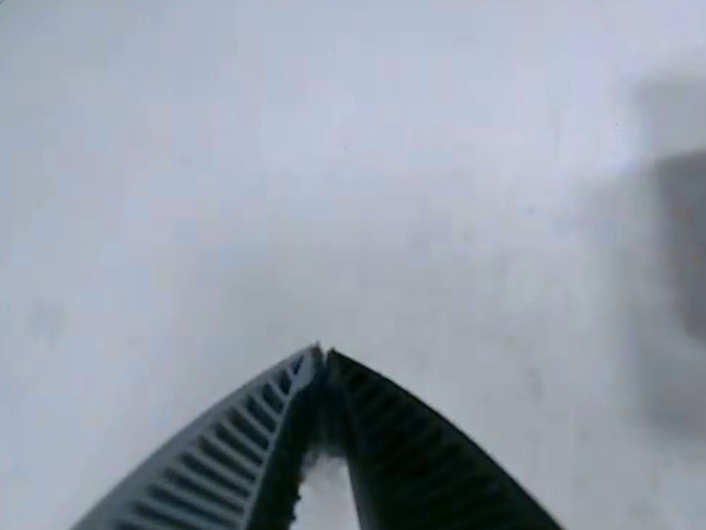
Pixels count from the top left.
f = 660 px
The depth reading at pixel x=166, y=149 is 246 millimetres.
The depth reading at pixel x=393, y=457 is 100 millimetres.
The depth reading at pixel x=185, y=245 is 224 millimetres.
